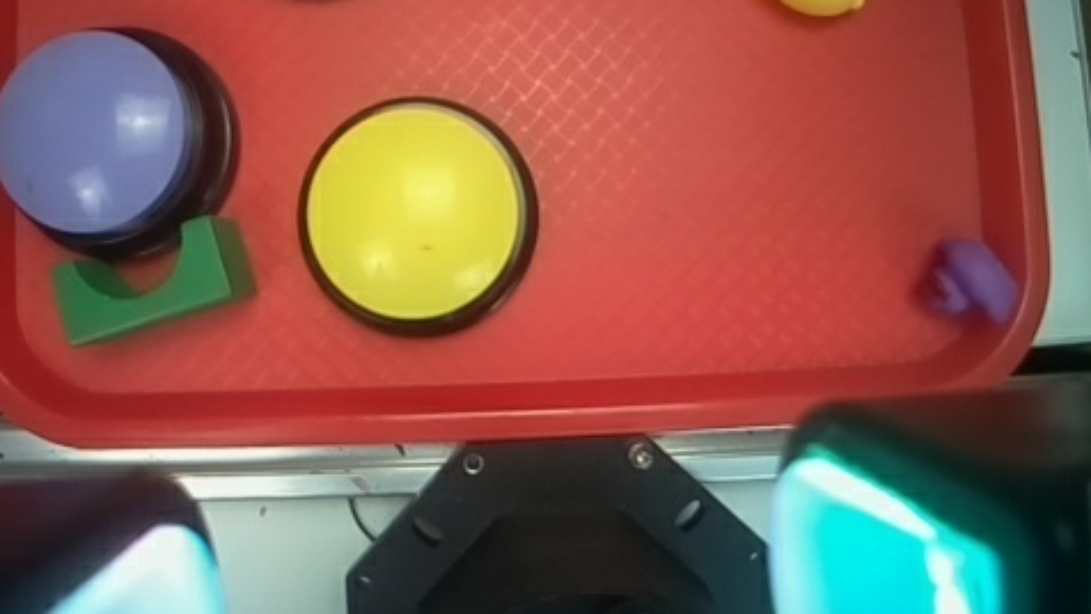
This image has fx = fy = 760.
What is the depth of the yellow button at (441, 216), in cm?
25.3
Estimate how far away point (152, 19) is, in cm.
28.4
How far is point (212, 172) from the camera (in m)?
0.264
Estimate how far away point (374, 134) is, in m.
0.249
